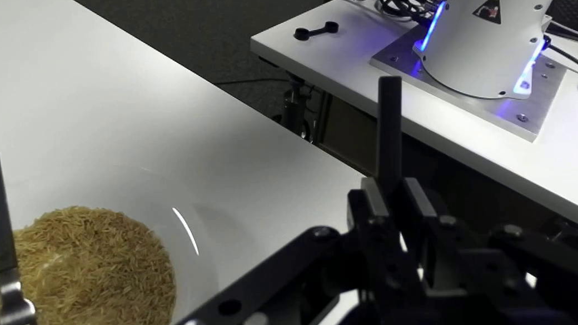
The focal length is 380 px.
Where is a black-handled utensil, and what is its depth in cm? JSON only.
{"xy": [389, 124], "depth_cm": 16.7}
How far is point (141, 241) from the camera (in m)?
0.325
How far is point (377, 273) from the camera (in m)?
0.094
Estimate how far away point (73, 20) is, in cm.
59.6
